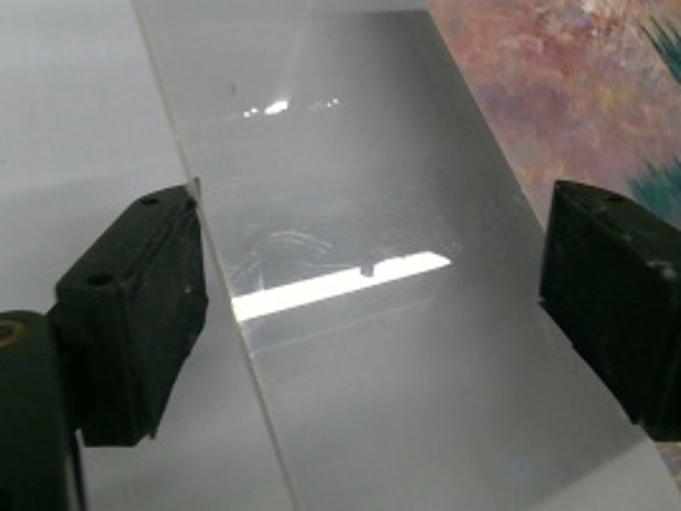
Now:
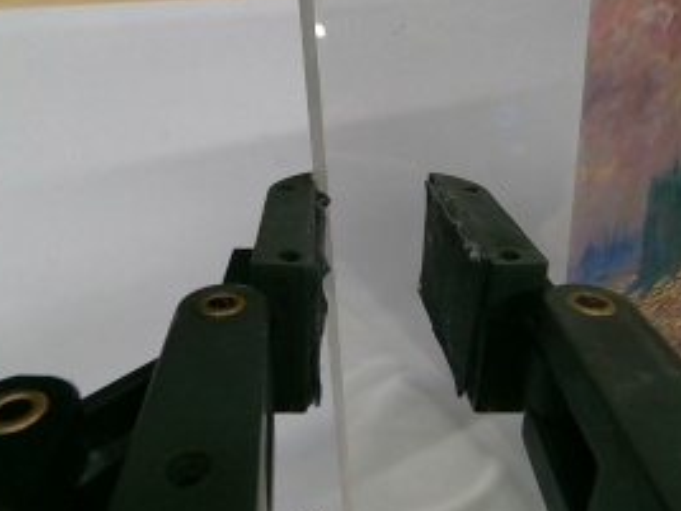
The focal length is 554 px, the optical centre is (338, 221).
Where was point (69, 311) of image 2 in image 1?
out of view
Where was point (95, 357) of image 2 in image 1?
out of view
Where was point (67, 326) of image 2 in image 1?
out of view
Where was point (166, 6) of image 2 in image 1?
out of view
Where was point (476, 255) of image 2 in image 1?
on the gripper
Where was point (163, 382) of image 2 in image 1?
on the gripper
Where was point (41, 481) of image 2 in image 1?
on the gripper
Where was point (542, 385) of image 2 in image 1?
on the gripper
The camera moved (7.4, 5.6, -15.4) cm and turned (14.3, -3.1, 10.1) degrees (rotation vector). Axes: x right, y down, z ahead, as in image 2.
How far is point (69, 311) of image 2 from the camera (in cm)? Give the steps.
Same point in image 1: out of view, so can't triangulate
Estimated depth ≈ 23.9 cm
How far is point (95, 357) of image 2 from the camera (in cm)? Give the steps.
Same point in image 1: out of view, so can't triangulate
Estimated depth ≈ 23.1 cm
